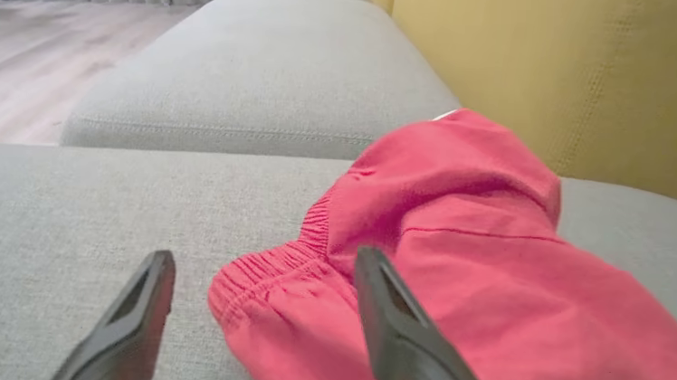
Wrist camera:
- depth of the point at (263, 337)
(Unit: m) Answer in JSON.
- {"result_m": 0.146}
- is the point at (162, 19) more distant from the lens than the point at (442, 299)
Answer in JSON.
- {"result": true}
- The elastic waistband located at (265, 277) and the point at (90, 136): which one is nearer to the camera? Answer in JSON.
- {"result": "elastic waistband located at (265, 277)"}
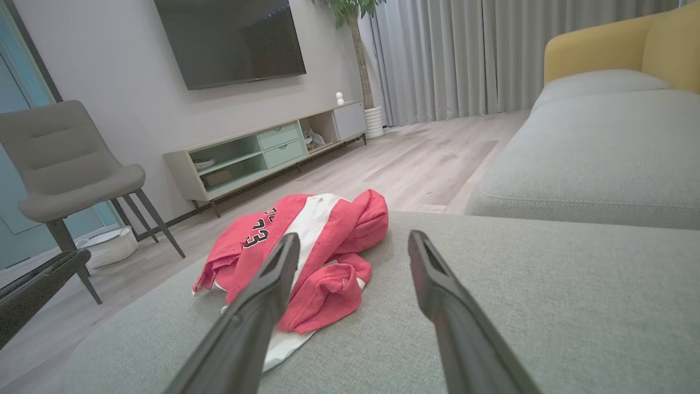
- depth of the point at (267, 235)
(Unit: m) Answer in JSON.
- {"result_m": 0.305}
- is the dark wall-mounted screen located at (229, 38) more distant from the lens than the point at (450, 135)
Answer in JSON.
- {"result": false}
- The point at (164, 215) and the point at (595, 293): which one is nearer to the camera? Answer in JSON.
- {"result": "point at (595, 293)"}
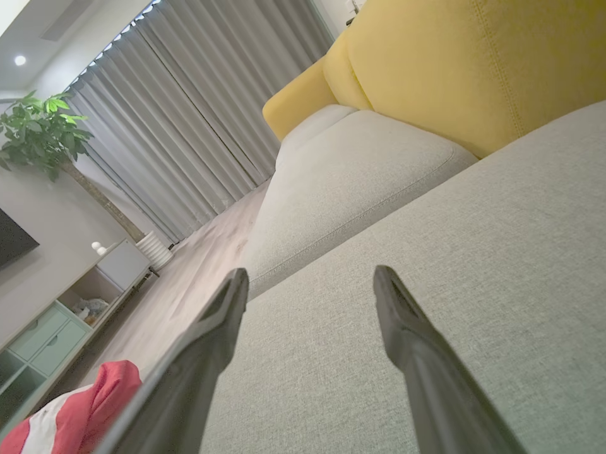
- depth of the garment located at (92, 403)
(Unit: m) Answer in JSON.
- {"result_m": 0.344}
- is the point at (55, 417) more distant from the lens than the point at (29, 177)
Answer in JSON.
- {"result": false}
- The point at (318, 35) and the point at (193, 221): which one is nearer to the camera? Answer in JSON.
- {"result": "point at (318, 35)"}
